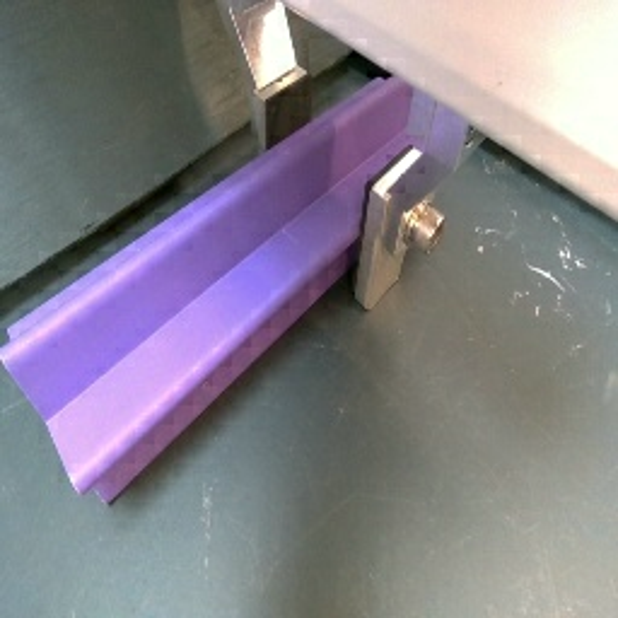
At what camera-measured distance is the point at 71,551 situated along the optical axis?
97 mm

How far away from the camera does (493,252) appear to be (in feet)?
0.502

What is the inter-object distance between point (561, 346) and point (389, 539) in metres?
0.083

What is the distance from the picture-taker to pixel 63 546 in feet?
0.320

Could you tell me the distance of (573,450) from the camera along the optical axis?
0.376 ft

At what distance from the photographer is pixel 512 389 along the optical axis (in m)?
0.124

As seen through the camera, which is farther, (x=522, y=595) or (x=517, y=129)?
(x=522, y=595)

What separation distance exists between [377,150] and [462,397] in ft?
0.293

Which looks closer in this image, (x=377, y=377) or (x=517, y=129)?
(x=517, y=129)

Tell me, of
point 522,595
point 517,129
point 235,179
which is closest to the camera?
point 517,129

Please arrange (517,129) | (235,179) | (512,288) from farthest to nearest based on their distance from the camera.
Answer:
(512,288)
(235,179)
(517,129)

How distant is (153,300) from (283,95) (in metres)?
0.077

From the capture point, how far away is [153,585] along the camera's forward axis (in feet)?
0.309

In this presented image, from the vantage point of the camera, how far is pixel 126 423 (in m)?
0.100

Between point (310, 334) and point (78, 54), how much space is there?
0.372ft

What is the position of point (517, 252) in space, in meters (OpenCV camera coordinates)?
(0.088, -0.018, 0.153)

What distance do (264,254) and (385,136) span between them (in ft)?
0.250

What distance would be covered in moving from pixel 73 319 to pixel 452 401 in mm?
112

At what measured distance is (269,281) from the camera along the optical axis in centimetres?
12.4

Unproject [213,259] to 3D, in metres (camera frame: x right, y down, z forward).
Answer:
(-0.028, -0.013, 0.122)

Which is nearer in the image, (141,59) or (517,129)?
(517,129)

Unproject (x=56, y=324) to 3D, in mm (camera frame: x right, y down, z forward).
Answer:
(-63, 2, 96)

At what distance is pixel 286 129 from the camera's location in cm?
15.2
